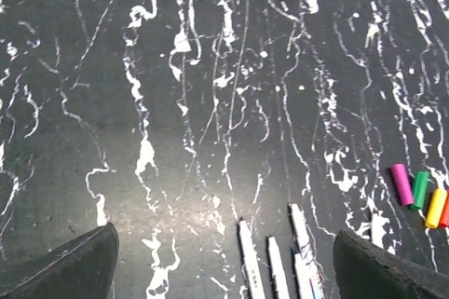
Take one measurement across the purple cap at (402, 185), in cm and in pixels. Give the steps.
Real span ≈ 4.2 cm
Edges: (397, 164), (407, 205)
Apparent span = √((407 − 397)² + (205 − 164)²) = 42 px
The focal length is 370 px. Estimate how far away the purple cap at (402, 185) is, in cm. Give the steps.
Depth = focal length × real span ÷ apparent span = 370 × 4.2 ÷ 42 = 37.0 cm
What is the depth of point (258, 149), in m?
0.327
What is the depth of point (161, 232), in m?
0.283
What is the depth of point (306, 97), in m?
0.356
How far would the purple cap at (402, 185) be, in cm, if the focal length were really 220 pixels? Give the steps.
Depth = focal length × real span ÷ apparent span = 220 × 4.2 ÷ 42 = 22.0 cm
